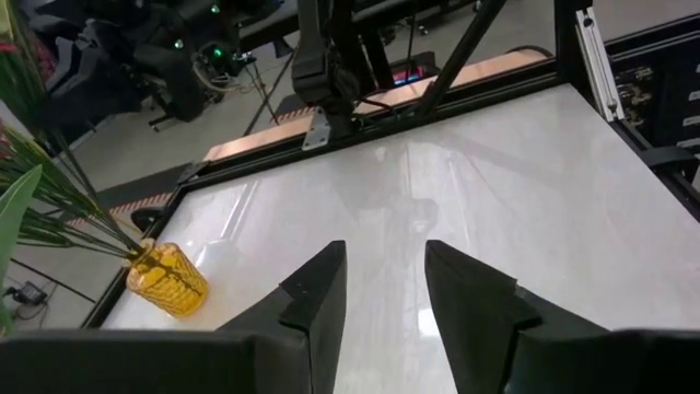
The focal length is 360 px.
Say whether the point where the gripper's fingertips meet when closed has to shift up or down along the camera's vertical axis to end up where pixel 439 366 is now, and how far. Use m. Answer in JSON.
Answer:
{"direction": "down", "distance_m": 0.124}

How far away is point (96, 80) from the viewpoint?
0.951 feet

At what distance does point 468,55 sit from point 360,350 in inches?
17.45

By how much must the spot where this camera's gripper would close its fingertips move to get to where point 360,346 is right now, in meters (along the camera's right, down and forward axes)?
(-0.003, 0.123, 0.235)

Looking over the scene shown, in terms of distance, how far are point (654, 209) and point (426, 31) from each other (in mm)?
3471

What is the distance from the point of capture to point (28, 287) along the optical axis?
2491mm

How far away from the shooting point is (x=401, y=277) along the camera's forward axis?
388 millimetres

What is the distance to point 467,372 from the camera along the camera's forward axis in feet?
0.262

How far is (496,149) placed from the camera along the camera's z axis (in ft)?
1.599

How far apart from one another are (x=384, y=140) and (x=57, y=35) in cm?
43.9

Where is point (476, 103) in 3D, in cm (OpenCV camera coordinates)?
(20.0, -15.7, 57.1)

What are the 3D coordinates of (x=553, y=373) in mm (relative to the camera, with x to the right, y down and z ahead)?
(28, 24, 49)

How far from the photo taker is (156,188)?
3.001 m

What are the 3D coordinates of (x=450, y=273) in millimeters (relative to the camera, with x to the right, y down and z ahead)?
(24, 18, 87)

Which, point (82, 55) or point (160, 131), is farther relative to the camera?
point (160, 131)

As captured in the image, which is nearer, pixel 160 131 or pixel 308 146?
pixel 308 146

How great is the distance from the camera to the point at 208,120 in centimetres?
385.4

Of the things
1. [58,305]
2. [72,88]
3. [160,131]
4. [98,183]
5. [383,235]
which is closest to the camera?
[72,88]

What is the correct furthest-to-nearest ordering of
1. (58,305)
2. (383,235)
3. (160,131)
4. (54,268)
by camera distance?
(160,131) > (54,268) > (58,305) > (383,235)

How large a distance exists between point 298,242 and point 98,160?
486.3cm

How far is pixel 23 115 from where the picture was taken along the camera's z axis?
10.80 inches

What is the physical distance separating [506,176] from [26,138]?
478 millimetres

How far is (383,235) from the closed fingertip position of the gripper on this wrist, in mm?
338

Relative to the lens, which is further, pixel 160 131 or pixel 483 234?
pixel 160 131

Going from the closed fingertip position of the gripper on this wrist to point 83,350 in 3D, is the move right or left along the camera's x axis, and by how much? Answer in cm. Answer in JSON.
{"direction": "left", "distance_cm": 3.7}

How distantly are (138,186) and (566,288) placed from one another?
11.724ft

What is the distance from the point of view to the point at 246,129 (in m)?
3.250
